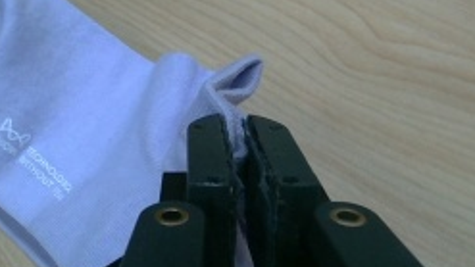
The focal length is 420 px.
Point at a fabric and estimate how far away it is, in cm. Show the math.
Position in the image: (64, 116)
Edges: (24, 248), (98, 26)
Span in the image = √((98 − 24)² + (248 − 26)²) = 234 px
Physical span ≈ 9.7 cm
Depth = focal length × physical span / span in the image = 420 × 9.7 / 234 = 17.4 cm
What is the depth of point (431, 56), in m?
0.198
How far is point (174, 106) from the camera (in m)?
0.135
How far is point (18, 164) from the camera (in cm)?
16.3
